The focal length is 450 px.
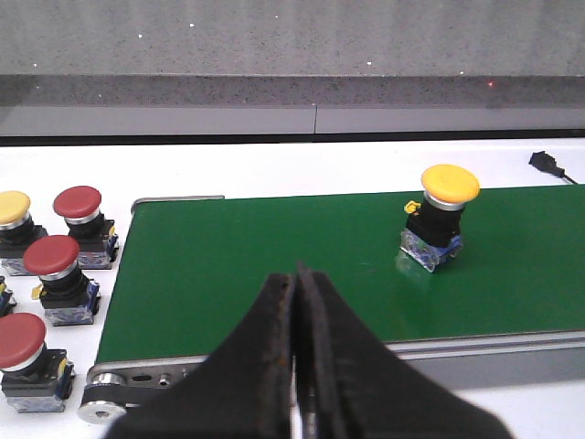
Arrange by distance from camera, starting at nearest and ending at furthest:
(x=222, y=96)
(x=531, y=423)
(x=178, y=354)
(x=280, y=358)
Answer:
(x=280, y=358) < (x=178, y=354) < (x=531, y=423) < (x=222, y=96)

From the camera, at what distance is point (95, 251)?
402 mm

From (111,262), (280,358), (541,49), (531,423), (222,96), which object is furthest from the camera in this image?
(541,49)

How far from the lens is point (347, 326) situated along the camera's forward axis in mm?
87

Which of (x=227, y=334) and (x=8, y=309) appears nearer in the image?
(x=227, y=334)

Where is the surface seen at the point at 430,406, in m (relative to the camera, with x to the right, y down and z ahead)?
(0.018, 0.028, 0.060)

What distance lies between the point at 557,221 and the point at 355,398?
383 mm

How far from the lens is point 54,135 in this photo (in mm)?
563

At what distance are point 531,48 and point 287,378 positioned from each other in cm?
64.5

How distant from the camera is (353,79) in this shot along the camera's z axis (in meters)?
0.525

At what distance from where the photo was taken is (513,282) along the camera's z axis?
330 mm

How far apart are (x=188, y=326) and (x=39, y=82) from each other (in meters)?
0.369

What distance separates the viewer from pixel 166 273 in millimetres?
330

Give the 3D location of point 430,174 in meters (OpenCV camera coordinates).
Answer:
(0.095, -0.017, 0.311)

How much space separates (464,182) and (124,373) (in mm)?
250

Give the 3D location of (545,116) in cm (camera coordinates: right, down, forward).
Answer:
(32.9, -10.8, 59.0)

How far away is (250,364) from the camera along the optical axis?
0.071 metres

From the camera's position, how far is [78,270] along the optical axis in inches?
13.81

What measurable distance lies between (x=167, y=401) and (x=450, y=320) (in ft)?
0.914

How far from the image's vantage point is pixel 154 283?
322 mm

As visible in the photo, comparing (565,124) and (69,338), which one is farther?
(565,124)

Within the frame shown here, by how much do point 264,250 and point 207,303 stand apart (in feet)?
0.204
